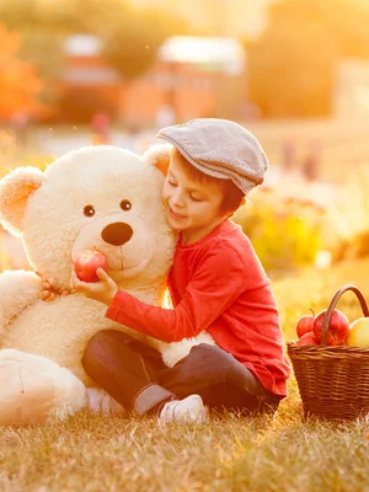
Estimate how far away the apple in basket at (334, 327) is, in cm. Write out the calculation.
Edges: (312, 327), (349, 327)
True size ≈ 14.0 cm
Apparent size = 349 - 312 = 37 px
Focal length ≈ 950 px
Depth = focal length · true size / apparent size = 950 · 14.0 / 37 = 359.5 cm
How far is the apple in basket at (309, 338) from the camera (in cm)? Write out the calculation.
Edges: (296, 343), (318, 343)
True size ≈ 8.6 cm
Apparent size = 318 - 296 = 22 px
Depth = focal length · true size / apparent size = 950 · 8.6 / 22 = 371.4 cm
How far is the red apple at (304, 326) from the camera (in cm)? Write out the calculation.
Edges: (313, 315), (299, 338)
True size ≈ 10.5 cm
Apparent size = √((313 - 299)² + (338 - 315)²) = 27 px
Depth = focal length · true size / apparent size = 950 · 10.5 / 27 = 369.4 cm
